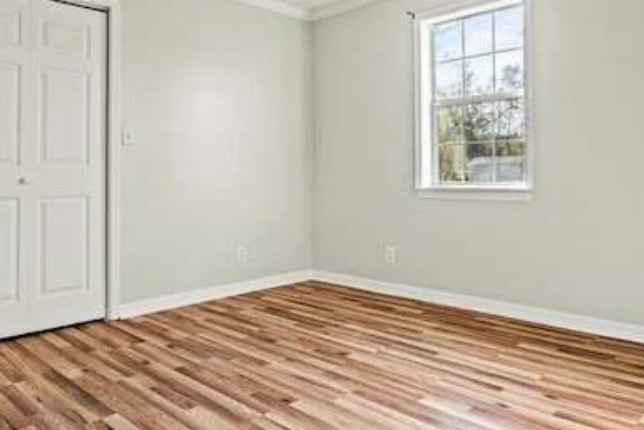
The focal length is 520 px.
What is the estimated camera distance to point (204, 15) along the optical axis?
4.01 meters

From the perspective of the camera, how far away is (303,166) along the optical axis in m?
4.86

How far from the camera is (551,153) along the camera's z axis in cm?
334

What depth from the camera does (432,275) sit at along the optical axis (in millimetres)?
4036

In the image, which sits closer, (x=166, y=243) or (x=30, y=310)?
(x=30, y=310)

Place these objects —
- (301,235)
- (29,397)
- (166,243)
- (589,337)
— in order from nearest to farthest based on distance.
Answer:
1. (29,397)
2. (589,337)
3. (166,243)
4. (301,235)

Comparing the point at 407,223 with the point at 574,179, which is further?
the point at 407,223

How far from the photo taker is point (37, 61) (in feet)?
10.4

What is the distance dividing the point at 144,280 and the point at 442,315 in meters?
2.10

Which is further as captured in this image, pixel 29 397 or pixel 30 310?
pixel 30 310

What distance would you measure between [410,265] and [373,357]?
1.45 m

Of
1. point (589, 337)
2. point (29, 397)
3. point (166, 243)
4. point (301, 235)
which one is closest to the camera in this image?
point (29, 397)

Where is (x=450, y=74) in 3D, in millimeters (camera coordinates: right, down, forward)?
(976, -1069, 3911)

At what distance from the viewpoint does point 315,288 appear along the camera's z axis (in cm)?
455

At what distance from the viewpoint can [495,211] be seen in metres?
3.64

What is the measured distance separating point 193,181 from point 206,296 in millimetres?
900

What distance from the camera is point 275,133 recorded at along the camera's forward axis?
4.60 meters

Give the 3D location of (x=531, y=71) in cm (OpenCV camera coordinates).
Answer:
(137, -95, 338)

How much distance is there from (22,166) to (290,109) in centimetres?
228

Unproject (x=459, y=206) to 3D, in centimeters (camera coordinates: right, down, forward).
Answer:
(100, -7, 384)

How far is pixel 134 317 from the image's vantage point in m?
3.65

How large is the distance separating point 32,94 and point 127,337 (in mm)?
1589

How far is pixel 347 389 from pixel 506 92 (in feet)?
7.55
